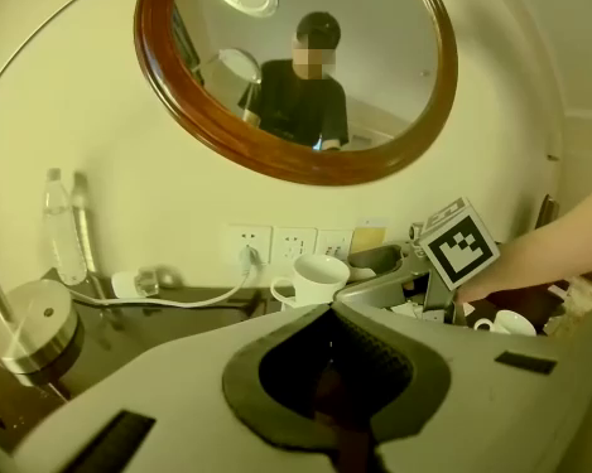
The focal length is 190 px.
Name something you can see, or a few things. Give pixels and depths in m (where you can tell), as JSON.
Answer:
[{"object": "wall sockets", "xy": [294, 244], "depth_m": 0.408}, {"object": "whole mirror", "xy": [294, 39]}, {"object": "cup", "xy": [318, 275], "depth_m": 0.319}]

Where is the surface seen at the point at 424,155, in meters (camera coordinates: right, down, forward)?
(0.343, -0.211, 0.409)

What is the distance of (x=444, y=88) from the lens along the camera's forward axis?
0.330 meters

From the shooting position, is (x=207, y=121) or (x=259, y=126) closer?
(x=207, y=121)

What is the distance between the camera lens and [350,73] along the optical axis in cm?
29.1

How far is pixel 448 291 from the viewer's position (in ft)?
0.553

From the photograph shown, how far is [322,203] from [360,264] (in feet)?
0.509

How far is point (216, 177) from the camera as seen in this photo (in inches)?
12.86

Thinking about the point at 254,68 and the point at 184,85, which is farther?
the point at 254,68

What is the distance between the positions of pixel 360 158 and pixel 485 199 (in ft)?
2.296

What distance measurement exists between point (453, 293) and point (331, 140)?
1.050ft

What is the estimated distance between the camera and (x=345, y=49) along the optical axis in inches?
10.53

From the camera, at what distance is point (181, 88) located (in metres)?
0.232

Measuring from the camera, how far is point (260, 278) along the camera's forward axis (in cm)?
42.6

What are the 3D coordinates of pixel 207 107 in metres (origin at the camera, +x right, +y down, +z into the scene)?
(-0.149, -0.199, 0.255)

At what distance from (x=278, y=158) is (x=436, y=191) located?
1.553 feet

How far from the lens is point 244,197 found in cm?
35.2

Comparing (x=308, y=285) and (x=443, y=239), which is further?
(x=308, y=285)
